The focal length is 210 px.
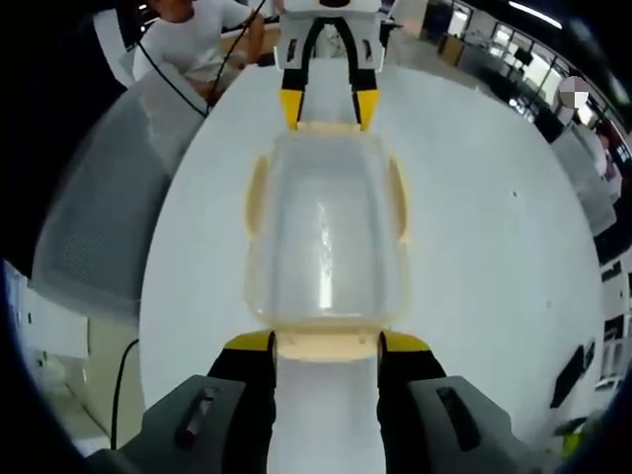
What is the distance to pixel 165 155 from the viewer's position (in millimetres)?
261

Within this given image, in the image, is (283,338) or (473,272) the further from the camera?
(473,272)

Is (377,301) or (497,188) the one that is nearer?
(377,301)

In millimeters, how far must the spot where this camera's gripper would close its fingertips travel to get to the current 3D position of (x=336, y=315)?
40

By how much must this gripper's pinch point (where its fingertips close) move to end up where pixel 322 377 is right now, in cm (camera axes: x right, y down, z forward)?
(-1.3, 7.1, 3.7)

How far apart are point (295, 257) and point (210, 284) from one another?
0.329 feet

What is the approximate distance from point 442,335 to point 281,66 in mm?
308

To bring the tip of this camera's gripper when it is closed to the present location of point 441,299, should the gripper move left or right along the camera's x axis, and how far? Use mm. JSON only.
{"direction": "right", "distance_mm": 114}

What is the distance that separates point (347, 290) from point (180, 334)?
187mm

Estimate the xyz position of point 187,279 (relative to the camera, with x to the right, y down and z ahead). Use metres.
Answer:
(-0.154, 0.044, 0.198)

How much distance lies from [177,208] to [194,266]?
0.312 feet

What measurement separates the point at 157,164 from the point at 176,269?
19.4cm

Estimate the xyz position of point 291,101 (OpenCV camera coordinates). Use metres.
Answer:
(-0.030, -0.129, 0.161)

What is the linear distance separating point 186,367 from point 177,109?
1.349ft

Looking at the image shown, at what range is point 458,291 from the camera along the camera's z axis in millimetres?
196

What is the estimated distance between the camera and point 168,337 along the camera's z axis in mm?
170

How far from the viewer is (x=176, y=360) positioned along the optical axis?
0.526 ft

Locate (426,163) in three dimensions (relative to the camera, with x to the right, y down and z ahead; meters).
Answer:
(0.149, -0.113, 0.267)

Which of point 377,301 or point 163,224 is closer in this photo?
point 377,301

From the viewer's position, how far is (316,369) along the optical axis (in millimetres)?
168

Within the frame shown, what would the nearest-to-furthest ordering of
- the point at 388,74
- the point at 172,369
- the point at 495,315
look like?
the point at 172,369 → the point at 495,315 → the point at 388,74

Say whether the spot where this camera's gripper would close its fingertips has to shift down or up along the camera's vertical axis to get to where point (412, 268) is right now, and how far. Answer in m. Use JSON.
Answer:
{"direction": "up", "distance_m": 0.027}

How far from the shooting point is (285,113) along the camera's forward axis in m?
0.170

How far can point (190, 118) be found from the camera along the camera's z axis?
0.294 m

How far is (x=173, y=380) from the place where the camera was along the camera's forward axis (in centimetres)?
15.0

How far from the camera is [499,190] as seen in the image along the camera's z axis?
0.259m

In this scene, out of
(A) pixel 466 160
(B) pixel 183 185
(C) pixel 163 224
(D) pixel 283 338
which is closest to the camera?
(D) pixel 283 338
